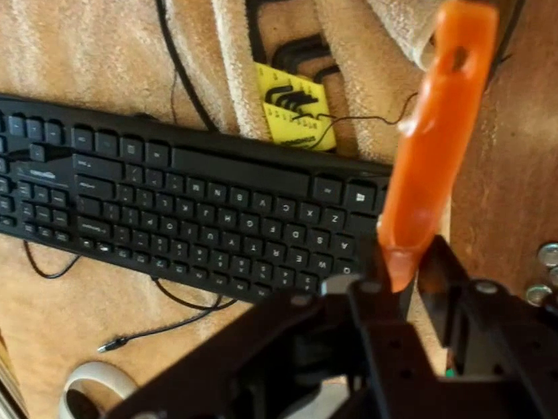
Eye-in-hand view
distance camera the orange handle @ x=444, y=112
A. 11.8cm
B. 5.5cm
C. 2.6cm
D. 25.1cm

A. 11.8cm

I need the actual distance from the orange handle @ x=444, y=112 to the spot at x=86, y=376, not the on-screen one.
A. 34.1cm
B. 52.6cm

B. 52.6cm

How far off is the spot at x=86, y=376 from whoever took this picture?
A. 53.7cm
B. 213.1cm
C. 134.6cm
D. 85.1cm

A. 53.7cm

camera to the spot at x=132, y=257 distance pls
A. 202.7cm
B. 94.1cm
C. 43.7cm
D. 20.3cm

C. 43.7cm

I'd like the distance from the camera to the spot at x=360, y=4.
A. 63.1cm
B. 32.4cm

B. 32.4cm

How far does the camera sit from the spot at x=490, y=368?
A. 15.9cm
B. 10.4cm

B. 10.4cm

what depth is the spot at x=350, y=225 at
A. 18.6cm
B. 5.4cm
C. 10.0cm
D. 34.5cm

D. 34.5cm

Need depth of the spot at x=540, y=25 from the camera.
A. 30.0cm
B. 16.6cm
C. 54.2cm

A. 30.0cm

